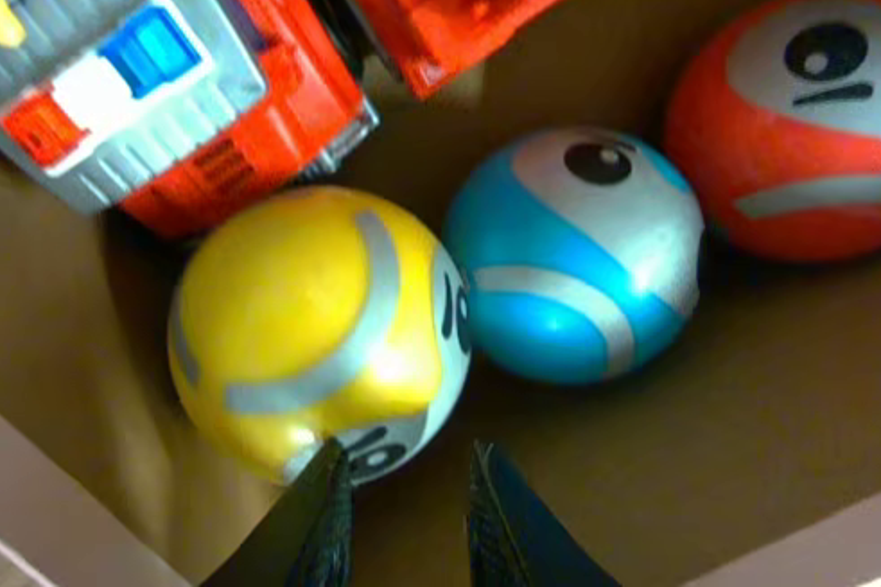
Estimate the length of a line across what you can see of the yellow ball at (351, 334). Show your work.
Physical size ≈ 5.2 cm
Opposite edges: (169, 334), (467, 334)
Apparent size = 467 - 169 = 298 px
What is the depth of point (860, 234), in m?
0.109
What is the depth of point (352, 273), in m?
0.093
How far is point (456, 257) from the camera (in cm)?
11.5
